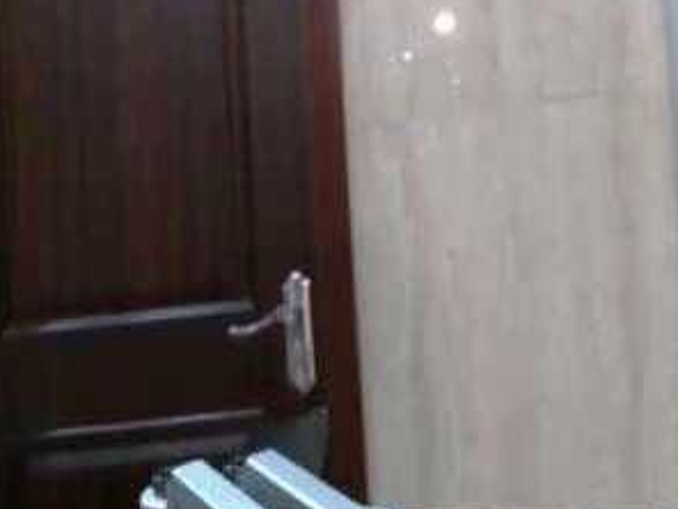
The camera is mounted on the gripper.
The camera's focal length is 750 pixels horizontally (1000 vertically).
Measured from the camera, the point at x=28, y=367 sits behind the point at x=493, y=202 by 10.2 inches.
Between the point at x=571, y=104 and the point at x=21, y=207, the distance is 37.8 inches.
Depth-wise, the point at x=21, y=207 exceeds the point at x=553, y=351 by 10.8 inches.
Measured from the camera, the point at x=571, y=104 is 44.3 inches away.
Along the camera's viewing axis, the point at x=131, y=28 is 54.0 inches out.
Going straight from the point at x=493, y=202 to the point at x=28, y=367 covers 33.0 inches.
